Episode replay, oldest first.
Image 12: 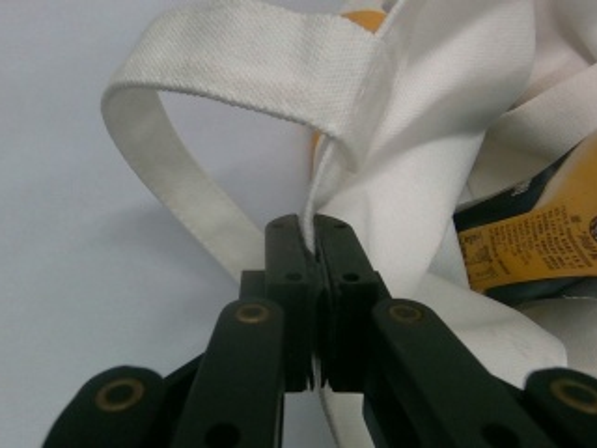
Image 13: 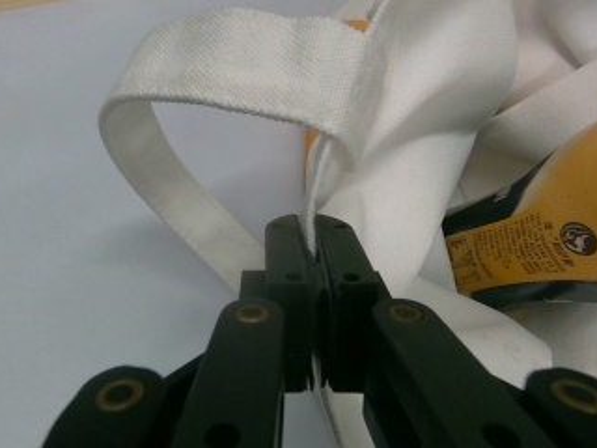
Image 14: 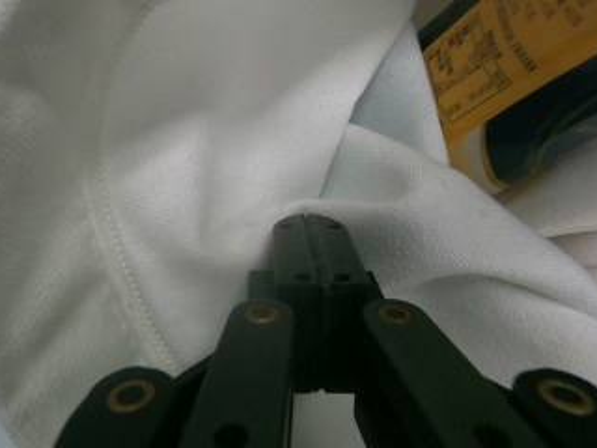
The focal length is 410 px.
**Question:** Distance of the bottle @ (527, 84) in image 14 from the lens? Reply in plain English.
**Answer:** 9 centimeters, roughly.

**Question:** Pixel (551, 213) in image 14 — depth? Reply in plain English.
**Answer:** That's 12 centimeters.

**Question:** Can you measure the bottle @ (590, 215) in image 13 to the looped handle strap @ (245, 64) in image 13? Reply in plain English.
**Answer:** Close to 11 centimeters.

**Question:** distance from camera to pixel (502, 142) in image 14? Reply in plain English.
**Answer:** It's 11 centimeters away.

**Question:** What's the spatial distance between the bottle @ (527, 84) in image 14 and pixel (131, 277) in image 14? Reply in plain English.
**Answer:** Just about 9 centimeters.

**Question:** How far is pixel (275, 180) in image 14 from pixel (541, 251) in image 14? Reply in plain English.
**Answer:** Looks like 5 centimeters.

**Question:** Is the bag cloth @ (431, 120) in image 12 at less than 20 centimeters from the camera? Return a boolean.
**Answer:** True

